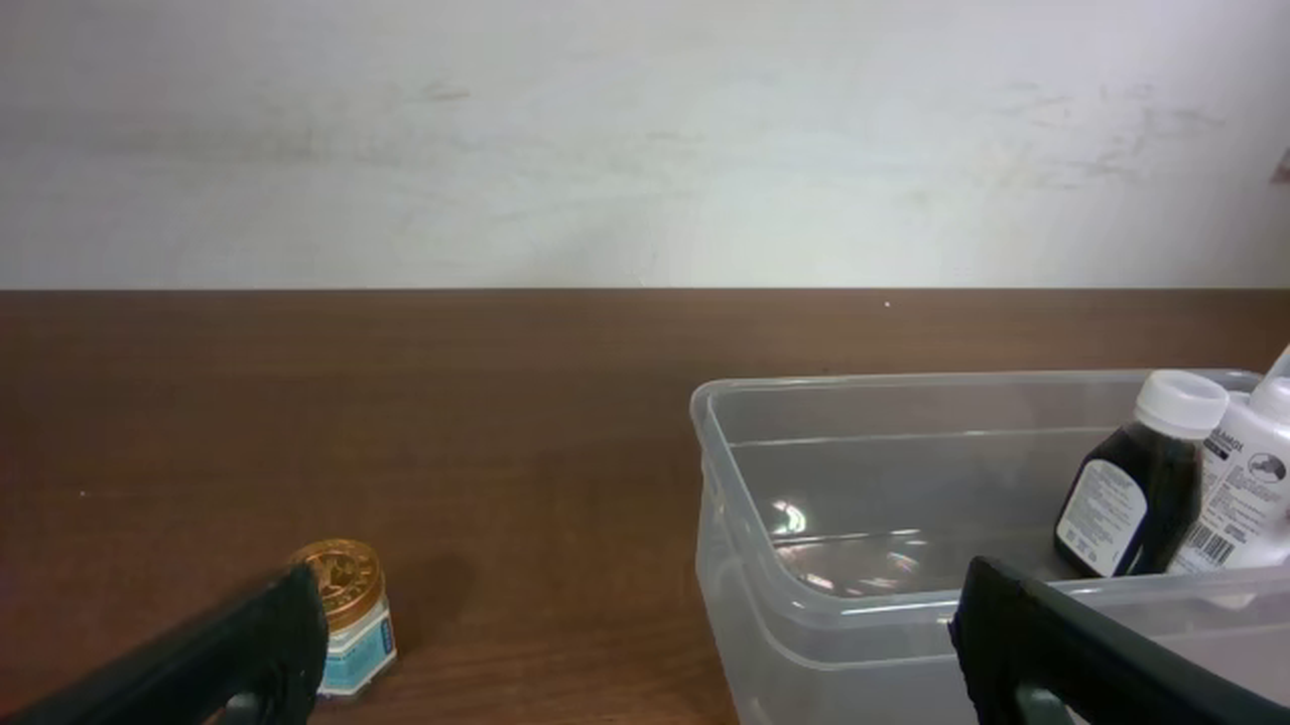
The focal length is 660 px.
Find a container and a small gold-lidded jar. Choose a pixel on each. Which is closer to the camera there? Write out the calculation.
Container: pixel (883, 476), depth ≈ 33.2 cm
Small gold-lidded jar: pixel (343, 560), depth ≈ 24.9 cm
Compare the depths: 24.9 < 33.2
Closer to the camera: small gold-lidded jar
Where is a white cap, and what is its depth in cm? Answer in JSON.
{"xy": [1180, 409], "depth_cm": 28.6}
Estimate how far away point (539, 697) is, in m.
0.264
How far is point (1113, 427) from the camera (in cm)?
34.3
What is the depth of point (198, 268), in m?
0.557
